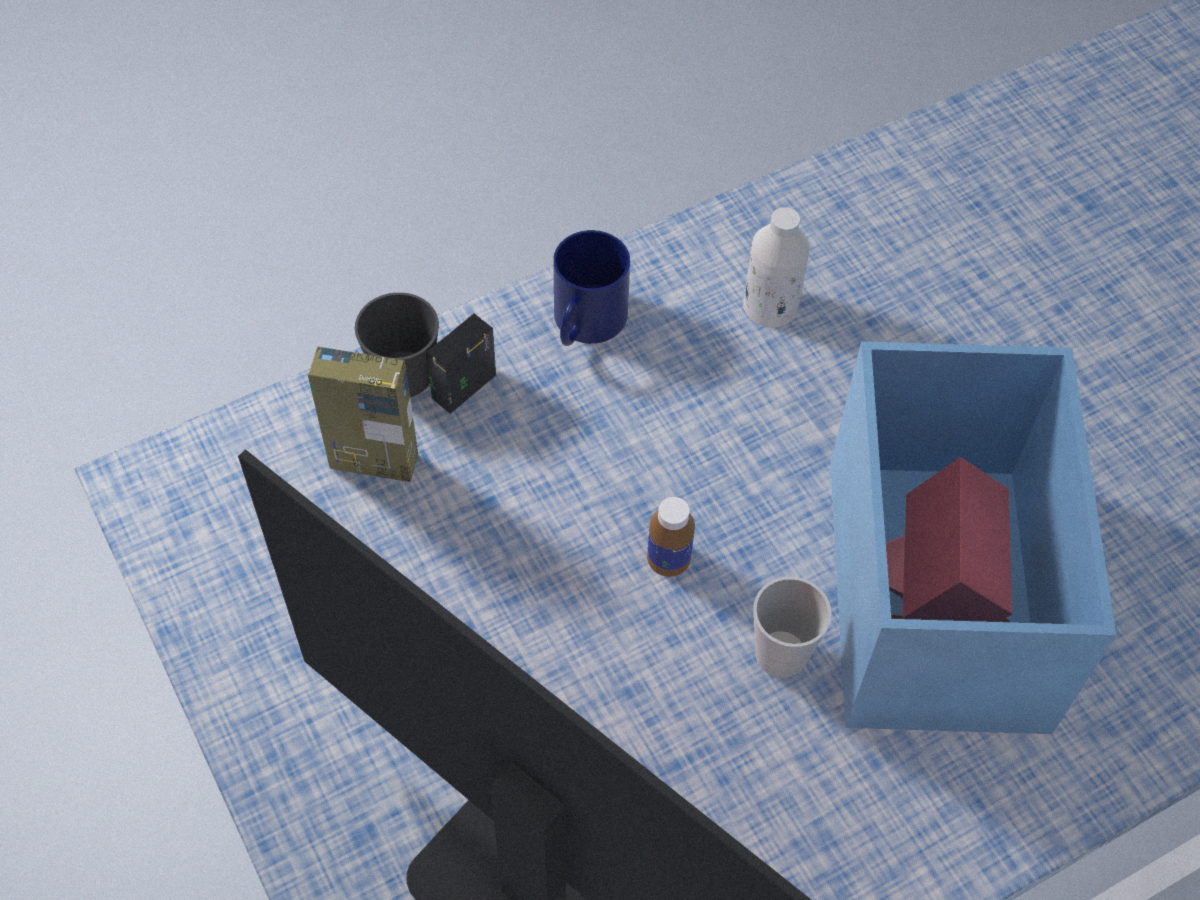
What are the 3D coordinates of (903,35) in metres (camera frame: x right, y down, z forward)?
(0.628, -0.857, 3.420)

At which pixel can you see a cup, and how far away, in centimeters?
[789,622], 162.9 centimeters

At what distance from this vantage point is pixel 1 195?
3.156 meters

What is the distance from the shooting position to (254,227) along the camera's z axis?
312.4 cm

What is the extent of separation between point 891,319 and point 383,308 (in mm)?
565

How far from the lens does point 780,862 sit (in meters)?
1.524

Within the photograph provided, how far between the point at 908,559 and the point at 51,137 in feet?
7.426

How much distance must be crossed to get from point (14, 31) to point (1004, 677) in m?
2.679

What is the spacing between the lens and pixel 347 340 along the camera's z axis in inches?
117.68

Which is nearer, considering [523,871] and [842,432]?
[523,871]

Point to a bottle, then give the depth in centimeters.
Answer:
[671, 538], 161.8 centimeters

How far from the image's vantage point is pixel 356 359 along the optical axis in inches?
63.10

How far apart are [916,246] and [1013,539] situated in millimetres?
392

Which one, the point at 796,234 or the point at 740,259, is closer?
the point at 796,234

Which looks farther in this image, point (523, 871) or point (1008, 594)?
point (1008, 594)

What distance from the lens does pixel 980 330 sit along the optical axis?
184.9cm

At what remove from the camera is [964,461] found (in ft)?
5.232

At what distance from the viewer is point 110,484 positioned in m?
1.726

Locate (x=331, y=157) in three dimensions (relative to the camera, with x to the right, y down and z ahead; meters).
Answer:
(-0.523, -0.569, 3.220)
